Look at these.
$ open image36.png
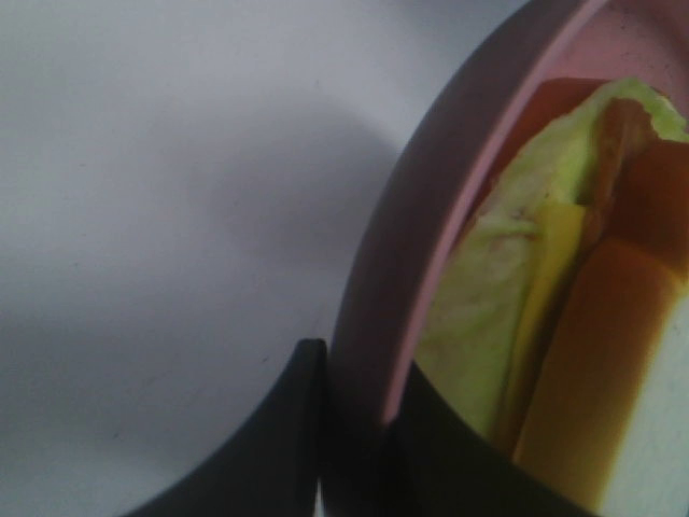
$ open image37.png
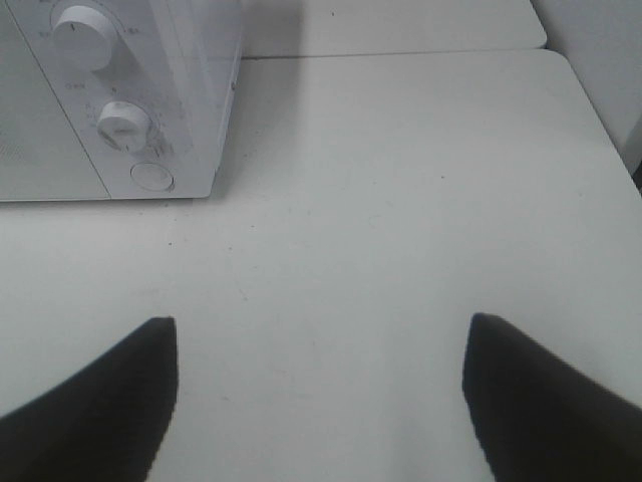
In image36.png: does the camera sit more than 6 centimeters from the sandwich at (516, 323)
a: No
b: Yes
b
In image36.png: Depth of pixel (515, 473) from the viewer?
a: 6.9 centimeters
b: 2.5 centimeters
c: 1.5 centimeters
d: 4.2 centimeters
a
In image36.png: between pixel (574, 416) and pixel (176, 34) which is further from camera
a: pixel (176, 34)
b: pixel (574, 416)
a
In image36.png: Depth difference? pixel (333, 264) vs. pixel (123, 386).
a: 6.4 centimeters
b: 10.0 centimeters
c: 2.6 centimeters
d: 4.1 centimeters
a
